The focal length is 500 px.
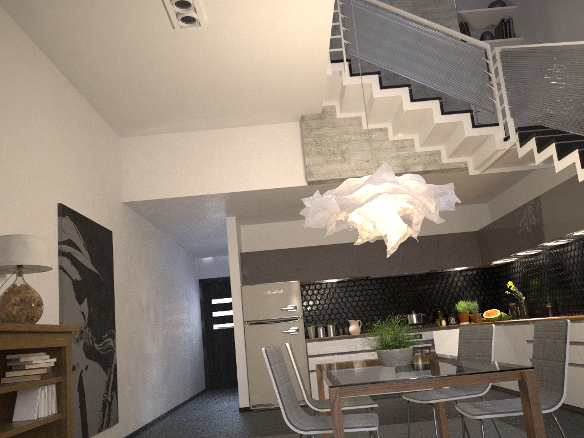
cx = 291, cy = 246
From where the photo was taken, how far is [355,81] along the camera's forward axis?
17.2ft

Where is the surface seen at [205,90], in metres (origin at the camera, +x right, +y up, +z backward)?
(-0.90, 1.62, -5.26)

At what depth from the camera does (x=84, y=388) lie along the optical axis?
4478 mm

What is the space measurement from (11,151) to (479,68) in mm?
4396

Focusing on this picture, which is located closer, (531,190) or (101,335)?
(101,335)

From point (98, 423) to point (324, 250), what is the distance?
395 centimetres

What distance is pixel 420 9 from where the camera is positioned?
20.6ft

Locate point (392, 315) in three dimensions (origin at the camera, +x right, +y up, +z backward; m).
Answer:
(1.53, -1.04, -7.69)

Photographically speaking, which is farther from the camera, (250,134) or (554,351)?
(250,134)

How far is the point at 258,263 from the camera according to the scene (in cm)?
749

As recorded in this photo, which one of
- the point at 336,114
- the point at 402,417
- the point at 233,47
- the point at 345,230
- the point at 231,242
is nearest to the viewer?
the point at 233,47

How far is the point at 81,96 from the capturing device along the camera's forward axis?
16.7ft

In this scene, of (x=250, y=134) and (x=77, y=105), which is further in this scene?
(x=250, y=134)

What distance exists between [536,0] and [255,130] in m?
3.67

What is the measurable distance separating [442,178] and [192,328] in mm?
5473

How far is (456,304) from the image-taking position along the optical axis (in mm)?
7702

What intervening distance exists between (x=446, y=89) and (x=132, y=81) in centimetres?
314

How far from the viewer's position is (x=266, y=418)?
615 centimetres

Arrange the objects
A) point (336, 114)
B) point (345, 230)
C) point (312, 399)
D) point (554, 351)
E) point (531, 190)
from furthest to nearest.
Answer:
point (345, 230) > point (531, 190) > point (336, 114) > point (312, 399) > point (554, 351)

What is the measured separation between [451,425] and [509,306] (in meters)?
3.38

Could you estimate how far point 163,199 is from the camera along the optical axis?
6.15 metres

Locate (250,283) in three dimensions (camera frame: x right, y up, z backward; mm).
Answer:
(-609, -544, -7443)

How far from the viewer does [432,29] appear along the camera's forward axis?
527cm
